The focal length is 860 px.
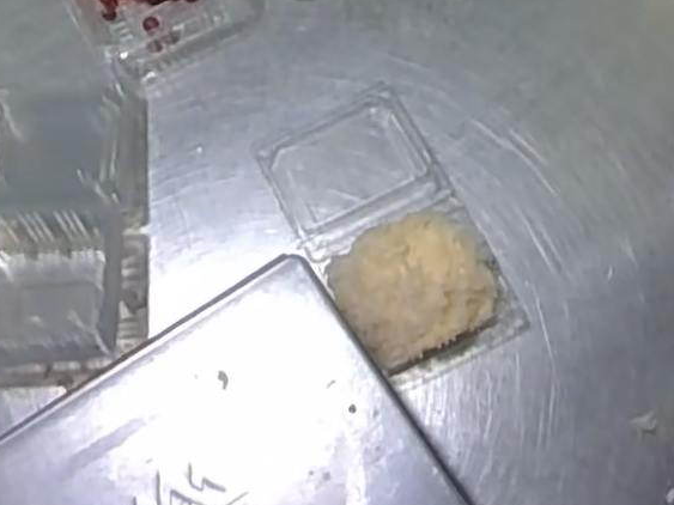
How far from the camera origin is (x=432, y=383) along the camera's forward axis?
651 mm

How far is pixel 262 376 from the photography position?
55.8 cm

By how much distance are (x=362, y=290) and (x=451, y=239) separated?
0.08 meters

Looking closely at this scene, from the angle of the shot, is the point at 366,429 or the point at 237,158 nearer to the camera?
the point at 366,429

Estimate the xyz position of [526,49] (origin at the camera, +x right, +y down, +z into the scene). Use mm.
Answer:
(159, -171, 716)

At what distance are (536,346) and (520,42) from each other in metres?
0.26

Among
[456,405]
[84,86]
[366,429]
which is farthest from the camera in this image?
[84,86]

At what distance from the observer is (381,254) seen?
0.63 metres

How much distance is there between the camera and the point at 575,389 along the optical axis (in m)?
0.64

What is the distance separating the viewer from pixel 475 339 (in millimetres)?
659

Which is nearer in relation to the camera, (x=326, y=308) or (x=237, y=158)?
(x=326, y=308)

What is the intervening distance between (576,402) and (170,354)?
0.30m

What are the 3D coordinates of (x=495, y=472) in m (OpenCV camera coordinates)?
(0.117, 0.163, 0.636)

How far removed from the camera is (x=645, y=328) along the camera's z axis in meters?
0.65

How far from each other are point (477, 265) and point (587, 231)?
10.7 centimetres

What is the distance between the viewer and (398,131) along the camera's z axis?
704mm

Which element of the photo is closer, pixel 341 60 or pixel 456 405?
pixel 456 405

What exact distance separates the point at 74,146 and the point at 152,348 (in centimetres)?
20.9

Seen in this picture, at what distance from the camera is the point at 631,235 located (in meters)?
0.67

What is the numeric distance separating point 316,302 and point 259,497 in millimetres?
127

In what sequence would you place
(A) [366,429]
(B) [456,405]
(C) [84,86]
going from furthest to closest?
(C) [84,86] > (B) [456,405] > (A) [366,429]

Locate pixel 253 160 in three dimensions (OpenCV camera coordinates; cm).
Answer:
(-6.9, -7.5, 71.5)

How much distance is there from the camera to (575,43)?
714 millimetres
